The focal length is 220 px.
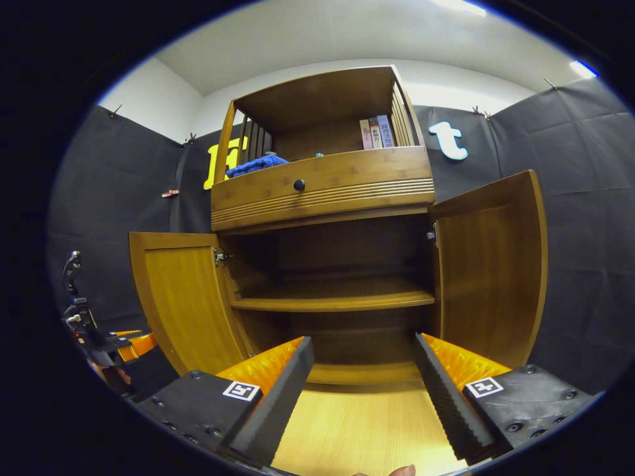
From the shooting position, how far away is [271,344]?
700mm

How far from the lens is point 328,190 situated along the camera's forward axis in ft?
1.456

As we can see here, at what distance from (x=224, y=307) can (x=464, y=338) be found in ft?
1.868

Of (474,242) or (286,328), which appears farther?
(286,328)

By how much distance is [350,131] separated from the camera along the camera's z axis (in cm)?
82.0

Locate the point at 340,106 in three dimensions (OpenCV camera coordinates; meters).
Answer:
(0.063, -0.599, 0.702)

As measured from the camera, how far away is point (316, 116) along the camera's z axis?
0.774 meters

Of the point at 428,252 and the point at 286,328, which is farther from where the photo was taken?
the point at 286,328

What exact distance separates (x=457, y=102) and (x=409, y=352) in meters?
1.565

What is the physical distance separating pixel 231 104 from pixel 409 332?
120.8 centimetres

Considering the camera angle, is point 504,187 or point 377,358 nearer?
point 504,187

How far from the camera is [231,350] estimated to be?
18.87 inches

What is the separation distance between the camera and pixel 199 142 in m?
1.170

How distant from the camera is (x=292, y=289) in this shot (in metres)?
0.689

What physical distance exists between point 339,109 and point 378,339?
1064 millimetres

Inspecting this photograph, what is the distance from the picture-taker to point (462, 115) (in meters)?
0.847

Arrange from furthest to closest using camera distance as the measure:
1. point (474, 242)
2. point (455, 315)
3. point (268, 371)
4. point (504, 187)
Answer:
point (455, 315) > point (474, 242) > point (504, 187) > point (268, 371)

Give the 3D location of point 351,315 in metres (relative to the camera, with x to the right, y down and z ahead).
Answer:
(0.132, 0.365, 0.824)

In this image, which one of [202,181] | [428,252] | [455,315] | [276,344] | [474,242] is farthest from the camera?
[202,181]

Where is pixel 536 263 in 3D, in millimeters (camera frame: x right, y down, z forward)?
(193, 25, 112)

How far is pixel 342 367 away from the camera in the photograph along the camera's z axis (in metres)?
0.564

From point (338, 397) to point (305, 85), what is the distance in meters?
1.157

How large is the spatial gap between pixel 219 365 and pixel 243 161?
785 mm
